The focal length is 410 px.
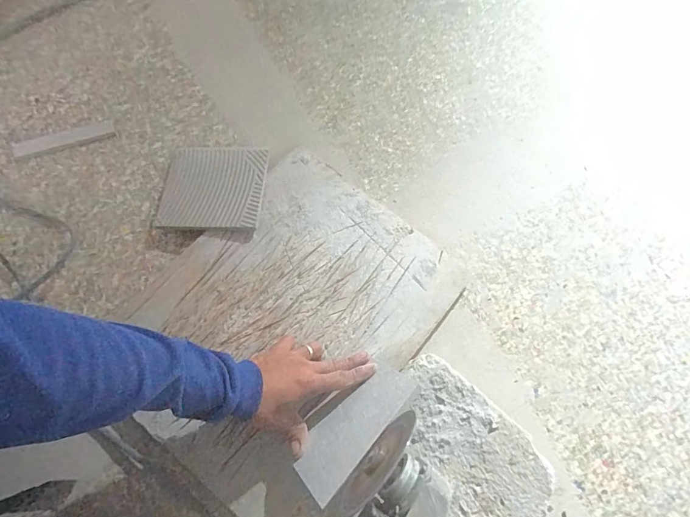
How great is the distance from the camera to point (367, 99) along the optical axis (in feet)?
2.27

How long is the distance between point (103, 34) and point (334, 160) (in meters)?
0.50

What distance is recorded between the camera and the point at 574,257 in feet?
1.99

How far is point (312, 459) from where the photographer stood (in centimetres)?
43.3

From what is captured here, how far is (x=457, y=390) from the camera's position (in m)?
0.45

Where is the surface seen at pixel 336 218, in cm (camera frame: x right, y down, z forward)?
(-1.3, -5.9, 59.1)

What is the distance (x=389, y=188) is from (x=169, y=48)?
0.47 metres

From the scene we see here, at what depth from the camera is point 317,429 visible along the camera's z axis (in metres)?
0.46

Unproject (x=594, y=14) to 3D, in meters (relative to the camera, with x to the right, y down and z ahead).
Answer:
(0.494, -0.483, 0.802)

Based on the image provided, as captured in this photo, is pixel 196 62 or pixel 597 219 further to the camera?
pixel 196 62

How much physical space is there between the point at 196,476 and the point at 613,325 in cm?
58.7

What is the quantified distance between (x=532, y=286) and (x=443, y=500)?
360 millimetres

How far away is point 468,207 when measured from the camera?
624 millimetres

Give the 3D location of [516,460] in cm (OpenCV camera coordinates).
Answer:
(18.1, 21.2, 42.6)

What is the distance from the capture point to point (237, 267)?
0.56 meters

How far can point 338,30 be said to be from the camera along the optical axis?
0.73 metres

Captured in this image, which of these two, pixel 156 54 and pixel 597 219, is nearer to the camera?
pixel 597 219

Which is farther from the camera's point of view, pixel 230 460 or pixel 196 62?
pixel 196 62

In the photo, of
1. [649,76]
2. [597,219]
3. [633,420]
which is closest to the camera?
[633,420]

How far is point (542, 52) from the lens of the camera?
73.6 centimetres

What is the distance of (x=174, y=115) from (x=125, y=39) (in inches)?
7.72

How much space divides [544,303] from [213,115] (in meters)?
0.60

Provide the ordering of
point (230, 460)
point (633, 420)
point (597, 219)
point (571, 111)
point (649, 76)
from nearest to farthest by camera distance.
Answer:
point (230, 460) < point (633, 420) < point (597, 219) < point (571, 111) < point (649, 76)
